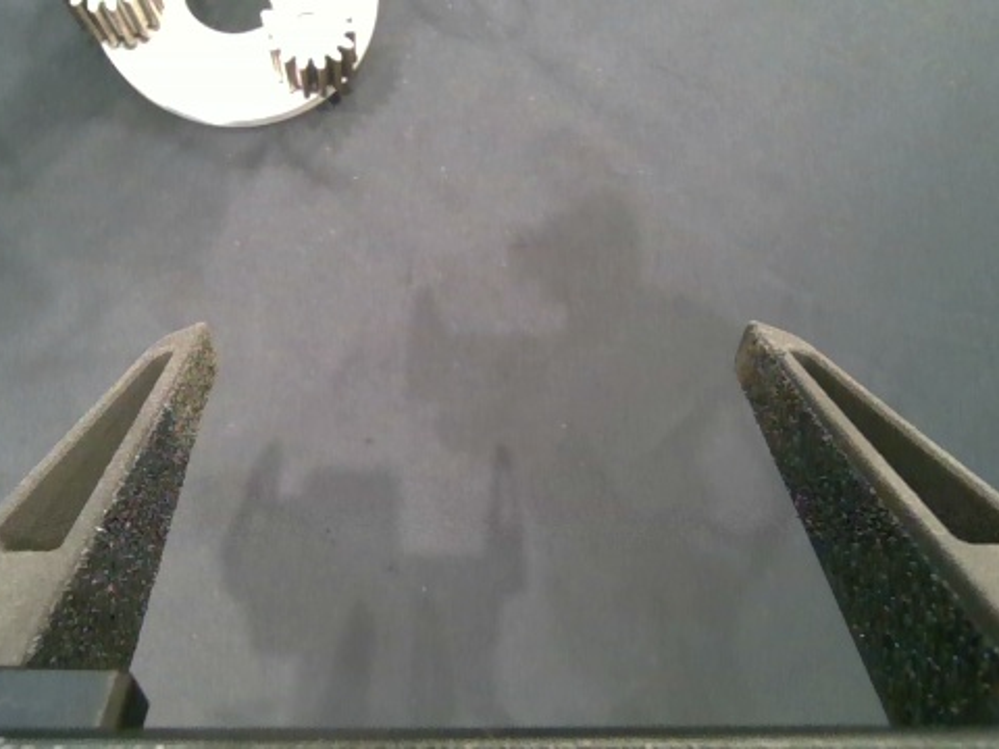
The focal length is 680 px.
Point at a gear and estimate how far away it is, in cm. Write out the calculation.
Pixel: (304, 32)
Edges: (271, 48), (356, 48)
Size in the image = 356 - 271 = 85 px
Actual size ≈ 3.9 cm
Depth = focal length × actual size / size in the image = 680 × 3.9 / 85 = 31.2 cm
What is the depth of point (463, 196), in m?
0.33
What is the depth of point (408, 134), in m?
0.33
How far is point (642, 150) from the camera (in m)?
0.34
